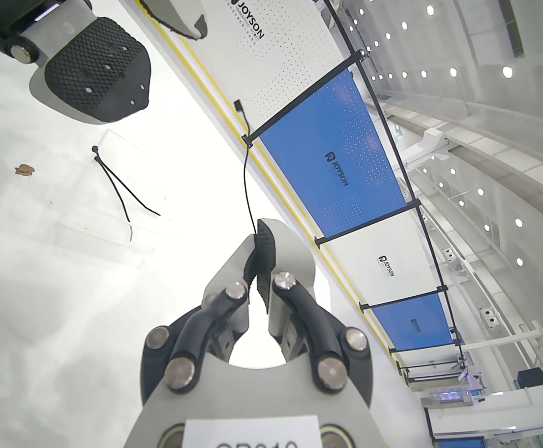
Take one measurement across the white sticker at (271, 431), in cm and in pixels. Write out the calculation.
Physical size ≈ 3.3 cm
Endpoints: (184, 431), (319, 431)
Size in the image = 319 - 184 = 135 px
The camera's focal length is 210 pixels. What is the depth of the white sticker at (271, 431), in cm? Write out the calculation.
Distance = focal length · physical size / size in the image = 210 · 3.3 / 135 = 5.1 cm
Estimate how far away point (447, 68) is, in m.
3.233
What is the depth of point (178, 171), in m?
0.307
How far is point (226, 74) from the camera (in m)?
1.723
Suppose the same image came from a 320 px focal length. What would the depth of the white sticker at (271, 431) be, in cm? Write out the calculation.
Distance = focal length · physical size / size in the image = 320 · 3.3 / 135 = 7.8 cm
